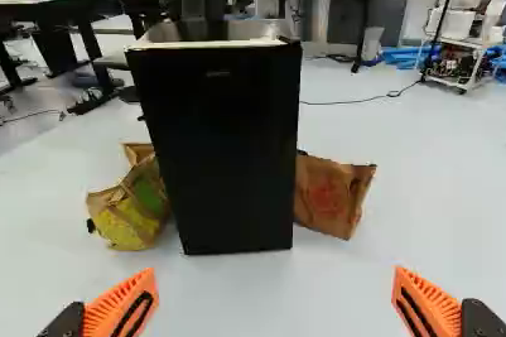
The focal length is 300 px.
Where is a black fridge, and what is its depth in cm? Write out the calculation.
Location: (221, 147)
Edge pixels: (155, 151), (297, 142)
Apparent size = sqrt((297 - 155)**2 + (151 - 142)**2) = 142 px
Actual size ~ 45.2 cm
Distance from the camera = focal length * actual size / apparent size = 300 * 45.2 / 142 = 95.5 cm
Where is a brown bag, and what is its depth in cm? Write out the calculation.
Location: (333, 198)
Edge pixels: (323, 233), (336, 162)
Apparent size = sqrt((336 - 323)**2 + (233 - 162)**2) = 72 px
Actual size ~ 32.4 cm
Distance from the camera = focal length * actual size / apparent size = 300 * 32.4 / 72 = 135.0 cm
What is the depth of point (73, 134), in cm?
213.9
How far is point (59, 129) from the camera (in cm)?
220.5
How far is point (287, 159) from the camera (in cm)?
100.4
